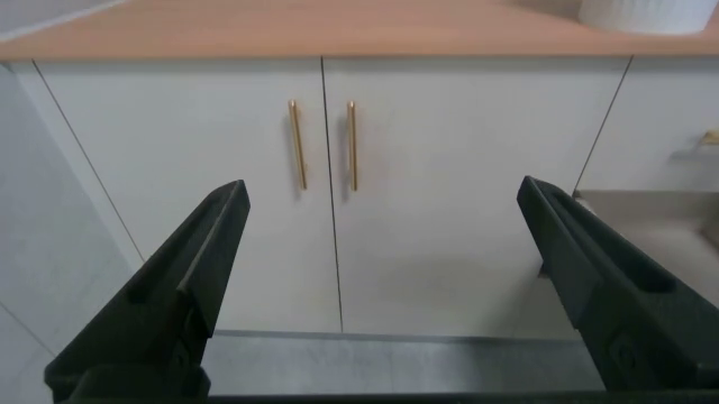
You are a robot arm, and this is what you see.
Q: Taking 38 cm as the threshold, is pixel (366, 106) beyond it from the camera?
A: Yes.
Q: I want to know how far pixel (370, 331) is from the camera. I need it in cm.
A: 91.1
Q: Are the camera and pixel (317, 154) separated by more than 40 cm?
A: Yes.
